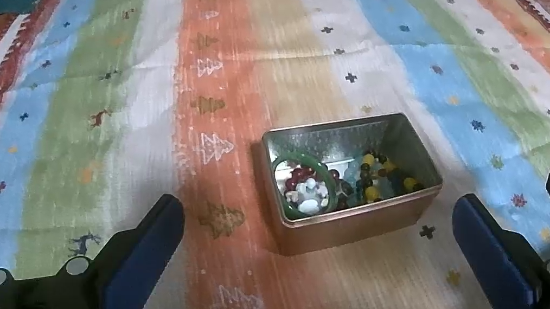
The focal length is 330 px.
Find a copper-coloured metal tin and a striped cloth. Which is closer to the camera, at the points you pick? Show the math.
Copper-coloured metal tin: pixel (388, 221), depth ≈ 27.4 cm
Striped cloth: pixel (258, 52), depth ≈ 45.8 cm
Comparison: 27.4 < 45.8
Closer to the camera: copper-coloured metal tin
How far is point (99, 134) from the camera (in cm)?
32.1
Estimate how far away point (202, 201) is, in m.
0.29
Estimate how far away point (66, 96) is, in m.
0.35
